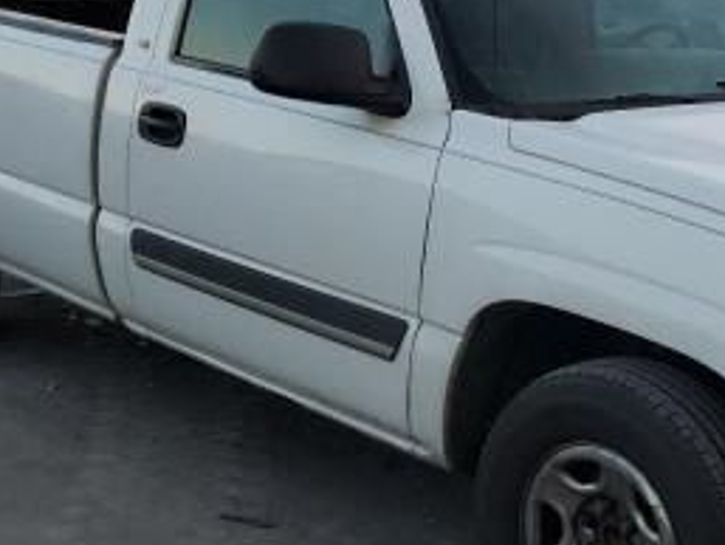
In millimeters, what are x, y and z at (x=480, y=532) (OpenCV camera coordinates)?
(287, 629, 3518)

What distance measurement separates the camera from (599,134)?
3334mm

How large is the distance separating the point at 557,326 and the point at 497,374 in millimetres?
226

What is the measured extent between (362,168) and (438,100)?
0.90 feet

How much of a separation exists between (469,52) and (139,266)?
1383mm

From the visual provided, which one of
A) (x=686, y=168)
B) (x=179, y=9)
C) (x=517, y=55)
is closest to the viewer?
(x=686, y=168)

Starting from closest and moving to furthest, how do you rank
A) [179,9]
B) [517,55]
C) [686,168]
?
[686,168] → [517,55] → [179,9]

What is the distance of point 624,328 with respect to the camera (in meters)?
3.07

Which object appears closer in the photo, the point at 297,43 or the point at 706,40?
the point at 297,43

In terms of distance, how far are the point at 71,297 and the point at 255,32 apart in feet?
4.21

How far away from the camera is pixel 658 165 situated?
3.12 m

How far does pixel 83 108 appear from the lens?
468 centimetres

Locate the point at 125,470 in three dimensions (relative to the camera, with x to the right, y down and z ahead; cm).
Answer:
(-76, 64, 482)

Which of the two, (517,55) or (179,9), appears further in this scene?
(179,9)

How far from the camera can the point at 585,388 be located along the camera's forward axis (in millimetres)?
3160

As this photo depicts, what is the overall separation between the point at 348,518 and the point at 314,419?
0.88m

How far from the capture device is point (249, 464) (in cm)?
487

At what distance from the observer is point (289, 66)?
349cm

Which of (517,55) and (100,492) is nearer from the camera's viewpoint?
(517,55)

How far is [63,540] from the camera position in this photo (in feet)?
13.9

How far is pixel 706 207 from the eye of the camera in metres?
2.96

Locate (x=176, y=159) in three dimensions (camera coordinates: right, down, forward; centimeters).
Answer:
(-53, -32, 431)

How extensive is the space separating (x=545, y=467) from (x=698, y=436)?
0.48 metres
